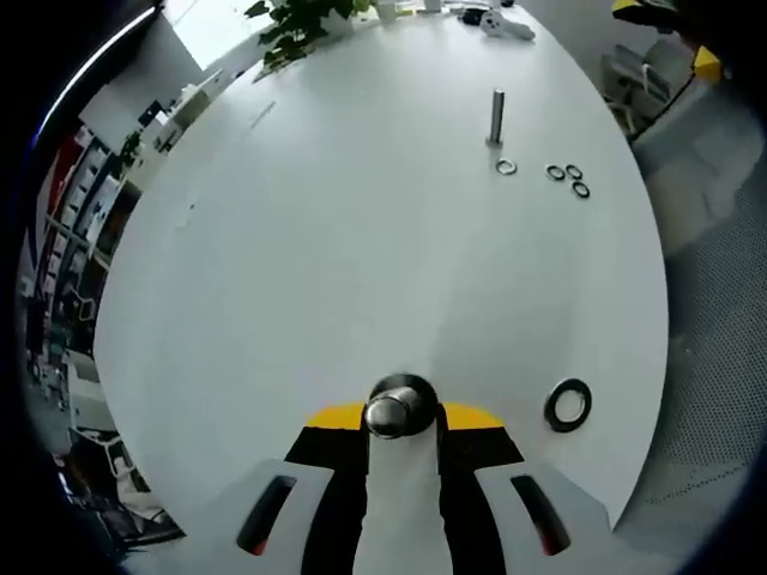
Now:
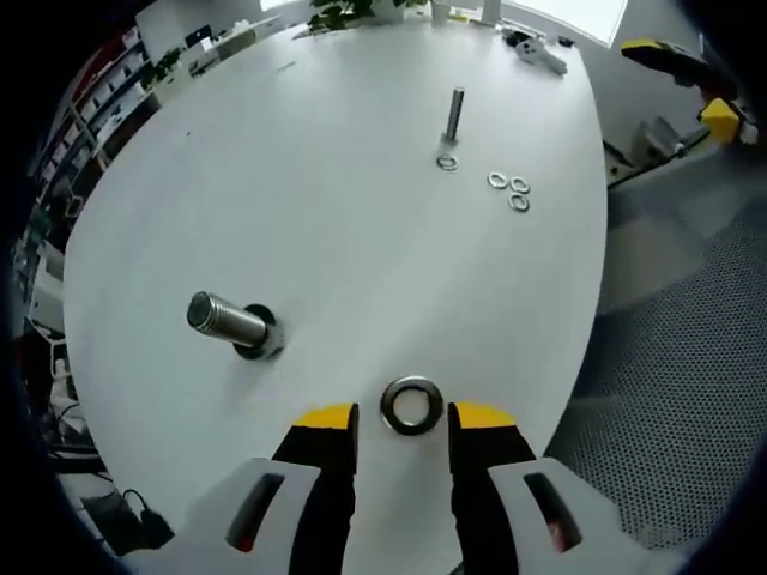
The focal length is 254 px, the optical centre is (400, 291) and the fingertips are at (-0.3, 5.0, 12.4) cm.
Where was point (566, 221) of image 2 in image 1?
[618, 193]
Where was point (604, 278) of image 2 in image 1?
[660, 235]
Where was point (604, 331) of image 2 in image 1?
[673, 281]
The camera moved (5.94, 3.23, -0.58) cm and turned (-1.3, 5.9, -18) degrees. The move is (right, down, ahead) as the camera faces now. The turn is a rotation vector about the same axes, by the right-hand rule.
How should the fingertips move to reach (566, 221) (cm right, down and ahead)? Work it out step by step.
Match in image 1: (618, 193)
Lens distortion: too large to triangulate
Depth ≈ 18.4 cm
Right of the camera ≈ 14.7 cm
Down from the camera ≈ -6.3 cm
From the fingertips = (right, down, depth) - fingertips = (14.7, -6.3, 18.4) - (-0.3, 5.0, 12.4) = (15.0, -11.3, 6.0) cm
Between the fingers? no
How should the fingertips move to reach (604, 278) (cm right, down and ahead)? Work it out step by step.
Match in image 1: (660, 235)
Lens distortion: too large to triangulate
Depth ≈ 16.9 cm
Right of the camera ≈ 17.9 cm
Down from the camera ≈ -1.2 cm
From the fingertips = (right, down, depth) - fingertips = (17.9, -1.2, 16.9) - (-0.3, 5.0, 12.4) = (18.2, -6.2, 4.5) cm
Between the fingers? no
